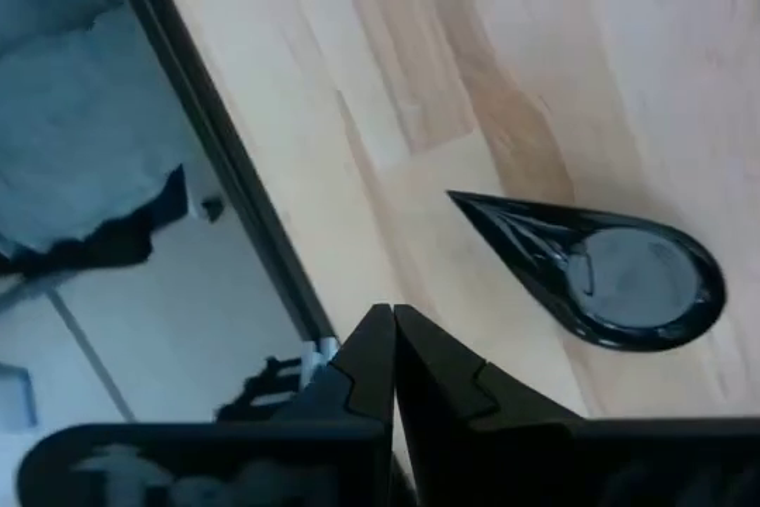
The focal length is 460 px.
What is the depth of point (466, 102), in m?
0.16
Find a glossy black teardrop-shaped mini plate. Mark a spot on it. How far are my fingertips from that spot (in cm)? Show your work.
Where the fingertips would meet: at (402, 328), depth ≈ 10.9 cm
Glossy black teardrop-shaped mini plate: at (621, 275), depth ≈ 15.0 cm
Forward = object depth - fingertip depth = 15.0 - 10.9 = 4.1 cm
Right of the fingertips ≈ 7.7 cm
Down from the fingertips ≈ -1.0 cm
Distance = √(forward² + right² + down²) = √(4.1² + 7.7² + (-1.0)²) = 8.8 cm
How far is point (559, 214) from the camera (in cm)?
15.1
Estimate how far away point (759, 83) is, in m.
0.13
